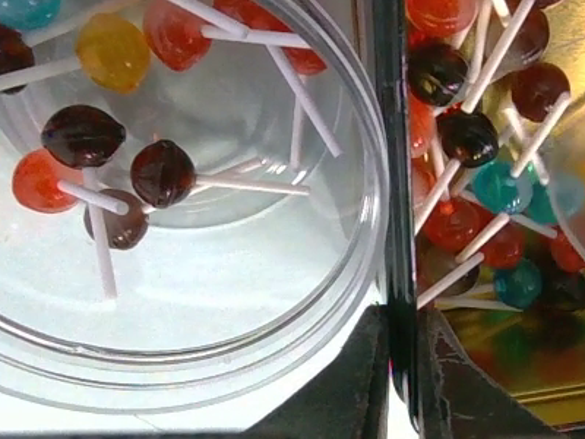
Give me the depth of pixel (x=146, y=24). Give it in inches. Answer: Approximately 5.3 in.
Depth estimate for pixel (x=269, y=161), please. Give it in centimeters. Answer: 16.6 cm.
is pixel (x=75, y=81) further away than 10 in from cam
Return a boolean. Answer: False
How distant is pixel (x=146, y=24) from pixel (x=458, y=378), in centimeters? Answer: 9.2 cm
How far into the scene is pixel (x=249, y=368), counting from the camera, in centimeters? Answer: Depth: 19.5 cm.
